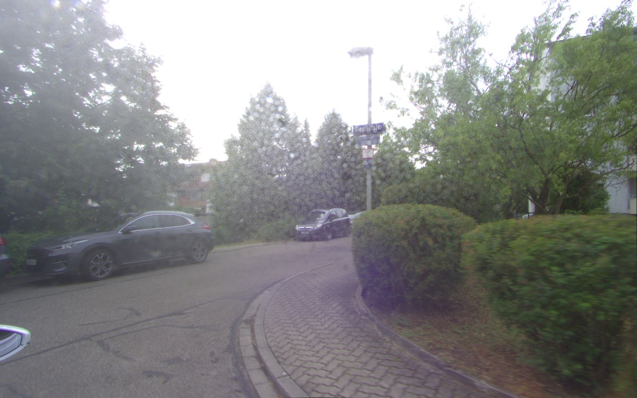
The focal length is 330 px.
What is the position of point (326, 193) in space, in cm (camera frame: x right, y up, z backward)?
(53, 80, -2392)

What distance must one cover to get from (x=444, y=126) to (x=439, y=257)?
539cm

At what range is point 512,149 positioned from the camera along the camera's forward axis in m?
7.56

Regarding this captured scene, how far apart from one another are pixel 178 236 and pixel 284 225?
9.46 m

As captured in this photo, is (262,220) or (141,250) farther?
(262,220)

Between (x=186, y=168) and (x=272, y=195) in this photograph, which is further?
(x=272, y=195)

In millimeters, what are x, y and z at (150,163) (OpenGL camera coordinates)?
(-6568, 1564, -12730)

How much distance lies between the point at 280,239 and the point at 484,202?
11774mm

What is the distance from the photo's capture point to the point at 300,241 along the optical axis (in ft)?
55.9

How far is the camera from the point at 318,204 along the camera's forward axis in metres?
24.0

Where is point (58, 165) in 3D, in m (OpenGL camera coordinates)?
(-7.58, 1.10, -9.47)

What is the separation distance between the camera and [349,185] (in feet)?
96.3

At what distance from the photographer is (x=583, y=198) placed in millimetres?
9984

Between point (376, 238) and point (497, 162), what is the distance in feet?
14.7

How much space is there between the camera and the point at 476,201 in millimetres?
6965

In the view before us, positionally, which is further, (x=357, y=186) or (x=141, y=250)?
(x=357, y=186)

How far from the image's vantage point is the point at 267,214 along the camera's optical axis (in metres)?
20.8

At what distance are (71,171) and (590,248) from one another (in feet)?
40.3

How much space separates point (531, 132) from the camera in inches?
347

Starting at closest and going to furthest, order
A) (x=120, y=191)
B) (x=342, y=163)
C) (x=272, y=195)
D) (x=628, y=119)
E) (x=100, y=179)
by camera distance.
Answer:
(x=628, y=119)
(x=100, y=179)
(x=120, y=191)
(x=272, y=195)
(x=342, y=163)

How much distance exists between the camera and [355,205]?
28.9m

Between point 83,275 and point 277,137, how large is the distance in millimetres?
15629

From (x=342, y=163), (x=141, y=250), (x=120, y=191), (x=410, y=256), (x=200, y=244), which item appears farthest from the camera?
(x=342, y=163)
